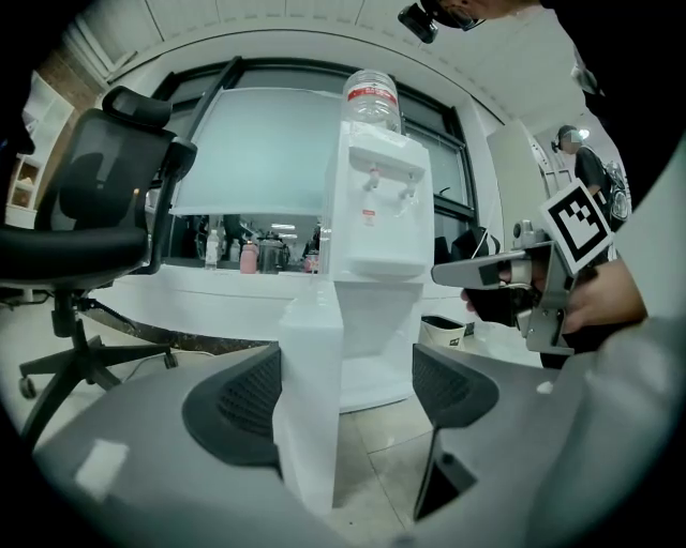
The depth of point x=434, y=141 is 1.245 m.
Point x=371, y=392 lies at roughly 0.426 m from the camera.
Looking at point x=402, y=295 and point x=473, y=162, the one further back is point x=473, y=162.
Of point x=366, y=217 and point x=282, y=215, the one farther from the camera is point x=282, y=215.
